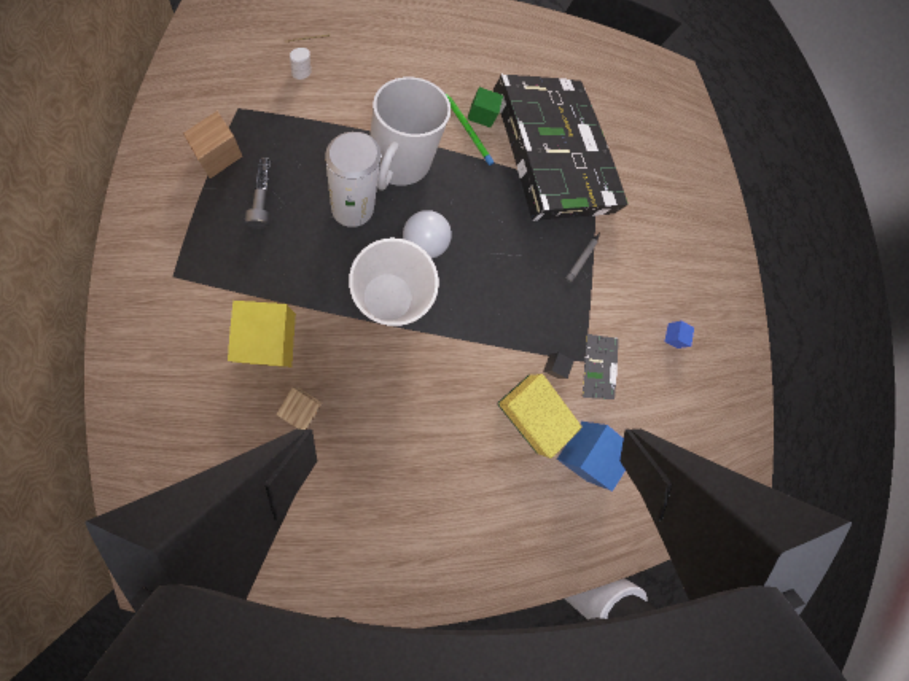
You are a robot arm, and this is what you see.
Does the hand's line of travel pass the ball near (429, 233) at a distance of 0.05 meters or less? No
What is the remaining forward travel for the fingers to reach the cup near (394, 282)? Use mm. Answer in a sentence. Ignoring sideways offset, the cup near (394, 282) is ahead of the fingertips along the tool axis by 350 millimeters.
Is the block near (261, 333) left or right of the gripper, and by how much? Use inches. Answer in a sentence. Laterally, the block near (261, 333) lies away from the gripper tips by 8.1 inches to the left.
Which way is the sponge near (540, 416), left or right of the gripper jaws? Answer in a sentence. Relative to the end effector, the sponge near (540, 416) falls on the right.
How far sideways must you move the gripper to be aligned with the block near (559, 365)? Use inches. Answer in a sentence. The off-center distance of the block near (559, 365) from the gripper centerline is 4.4 inches to the right.
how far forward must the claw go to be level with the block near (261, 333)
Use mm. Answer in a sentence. Along the tool axis, the block near (261, 333) sits beyond the tool tip by 238 millimeters.
